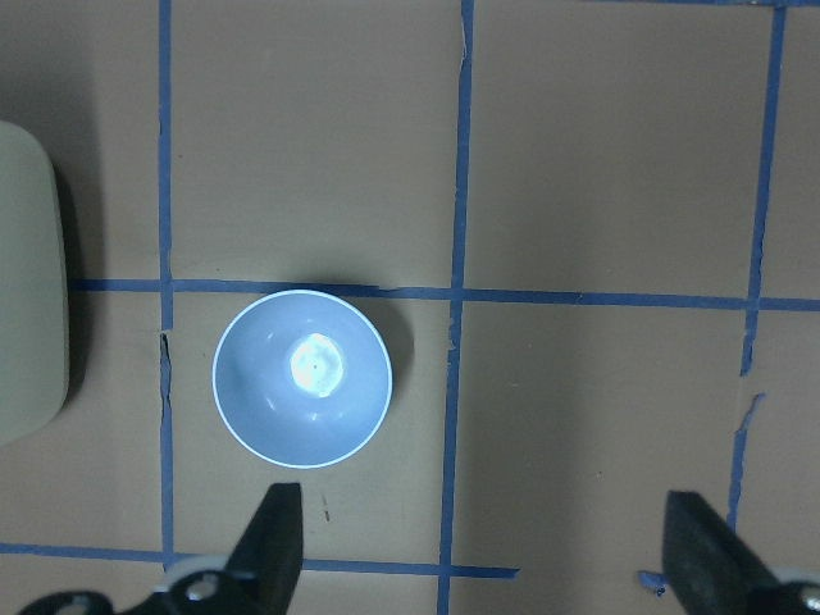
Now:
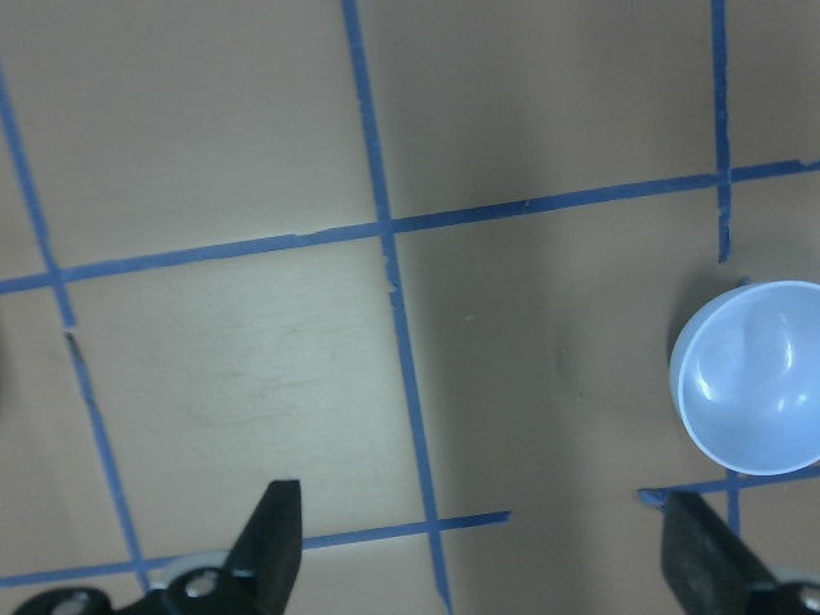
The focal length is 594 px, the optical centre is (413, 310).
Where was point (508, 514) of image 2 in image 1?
[515, 572]
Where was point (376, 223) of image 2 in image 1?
[449, 289]
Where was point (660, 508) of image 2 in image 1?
[657, 591]
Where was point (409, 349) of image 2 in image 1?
[455, 403]
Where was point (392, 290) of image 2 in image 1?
[451, 348]
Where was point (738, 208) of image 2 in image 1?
[762, 332]
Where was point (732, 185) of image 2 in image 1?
[759, 311]
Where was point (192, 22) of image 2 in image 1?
[331, 100]
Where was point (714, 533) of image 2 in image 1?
on the gripper
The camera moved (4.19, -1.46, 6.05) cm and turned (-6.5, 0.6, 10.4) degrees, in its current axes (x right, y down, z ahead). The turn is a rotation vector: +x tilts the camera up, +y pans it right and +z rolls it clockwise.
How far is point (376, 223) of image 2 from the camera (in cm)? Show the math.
Match in image 1: (449, 289)
Lens distortion: small
Corrected for the turn = (449, 289) rotated by (6.5, -0.6, -10.4) degrees = (433, 216)
Parallax in x = 433 − 376 = 57 px
Pixels from centre = 433 − 413 = 20 px
Depth = (focal length × move right − pixels from centre × move ahead) ÷ parallax = (594 × 4.19 − 20 × 6.05) ÷ 57 = (2488.86 − 121) ÷ 57 = 2367.86 ÷ 57 = 41.5 cm
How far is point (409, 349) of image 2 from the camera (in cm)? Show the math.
Match in image 1: (455, 403)
Lens distortion: small
Corrected for the turn = (455, 403) rotated by (6.5, -0.6, -10.4) degrees = (458, 327)
Parallax in x = 458 − 409 = 49 px
Pixels from centre = 458 − 413 = 45 px
Depth = (focal length × move right − pixels from centre × move ahead) ÷ parallax = (594 × 4.19 − 45 × 6.05) ÷ 49 = (2488.86 − 272.25) ÷ 49 = 2216.61 ÷ 49 = 45.2 cm
